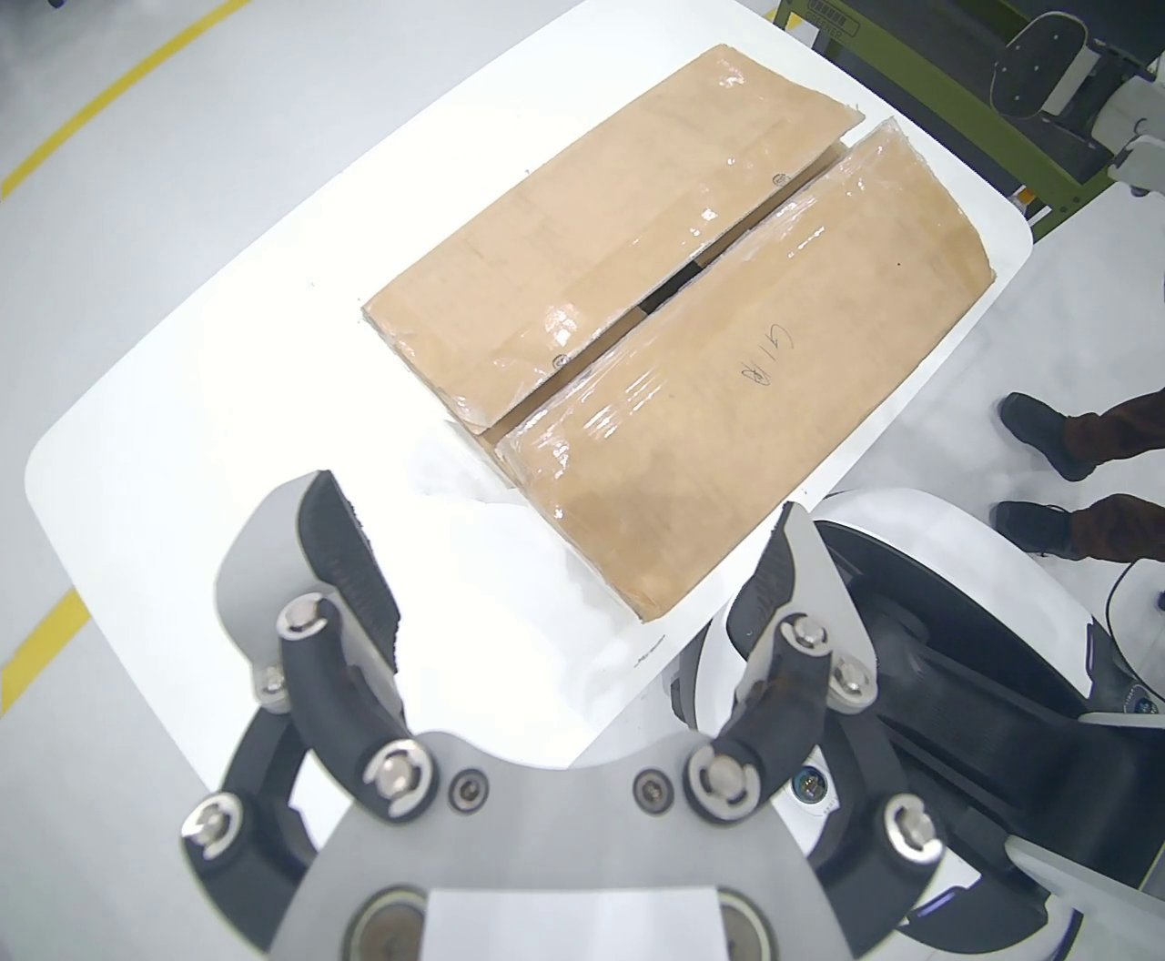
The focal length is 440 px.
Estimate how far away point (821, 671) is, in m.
0.08
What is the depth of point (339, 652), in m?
0.07
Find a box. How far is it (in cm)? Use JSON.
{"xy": [714, 369], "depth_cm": 22.9}
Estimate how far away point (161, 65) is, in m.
1.30
